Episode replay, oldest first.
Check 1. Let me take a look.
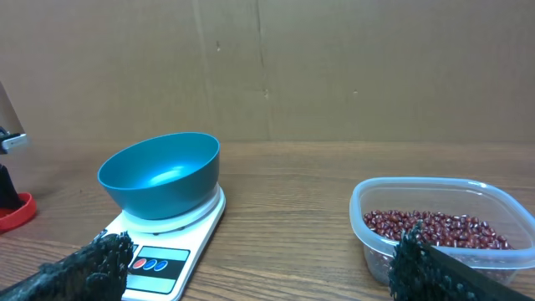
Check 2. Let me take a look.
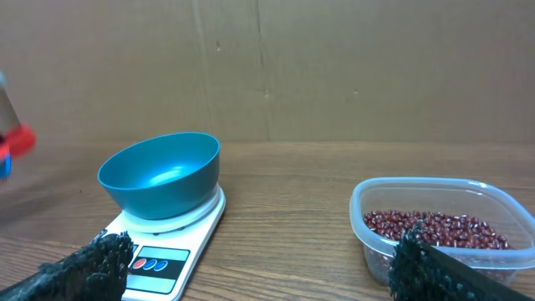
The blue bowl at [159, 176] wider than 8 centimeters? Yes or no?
yes
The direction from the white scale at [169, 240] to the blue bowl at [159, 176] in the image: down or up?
up
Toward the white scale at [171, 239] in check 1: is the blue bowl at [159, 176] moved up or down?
down
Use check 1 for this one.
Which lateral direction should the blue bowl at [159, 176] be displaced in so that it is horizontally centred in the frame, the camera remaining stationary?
right
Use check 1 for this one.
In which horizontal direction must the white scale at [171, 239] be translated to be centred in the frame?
right
